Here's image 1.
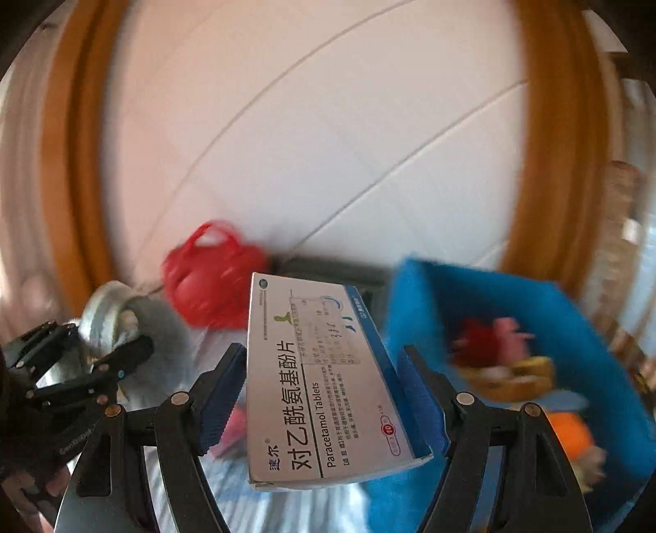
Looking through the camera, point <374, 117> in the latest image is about 0.589 m away.
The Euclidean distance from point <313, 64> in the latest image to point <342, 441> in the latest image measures 0.798 m.
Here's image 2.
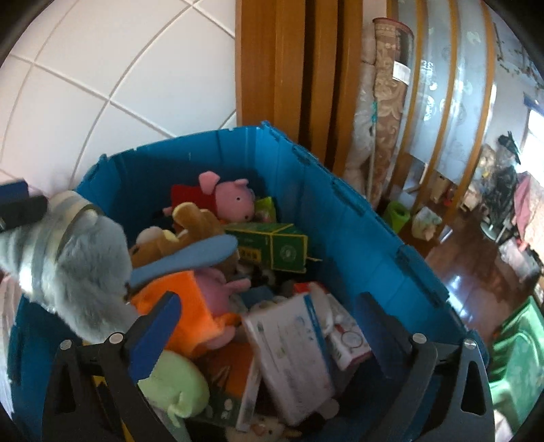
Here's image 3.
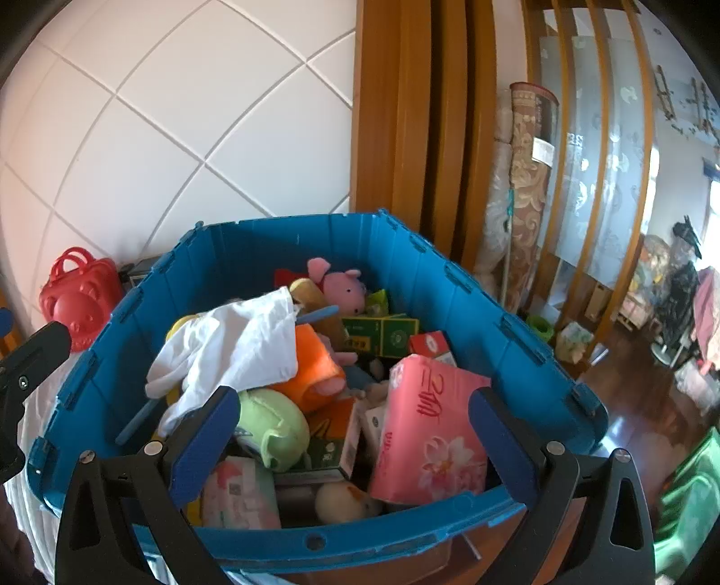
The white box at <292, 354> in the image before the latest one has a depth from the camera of 0.158 m.
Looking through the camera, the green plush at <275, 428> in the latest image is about 0.165 m away.
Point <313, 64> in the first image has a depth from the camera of 0.521 m.
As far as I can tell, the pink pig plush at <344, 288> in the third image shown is 0.533 m from the camera.
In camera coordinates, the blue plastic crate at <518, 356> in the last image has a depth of 0.208 m.
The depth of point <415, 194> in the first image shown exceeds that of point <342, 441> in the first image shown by 0.603 m.
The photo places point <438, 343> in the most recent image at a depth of 0.308 m.
